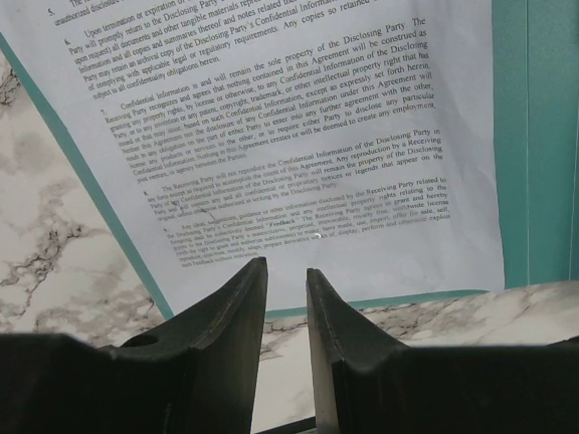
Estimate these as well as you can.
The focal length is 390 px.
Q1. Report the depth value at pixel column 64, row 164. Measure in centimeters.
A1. 22.4 cm

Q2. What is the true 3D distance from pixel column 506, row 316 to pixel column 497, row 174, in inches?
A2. 3.9 in

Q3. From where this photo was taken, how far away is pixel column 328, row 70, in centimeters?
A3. 17.7 cm

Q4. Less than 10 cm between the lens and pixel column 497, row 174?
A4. no

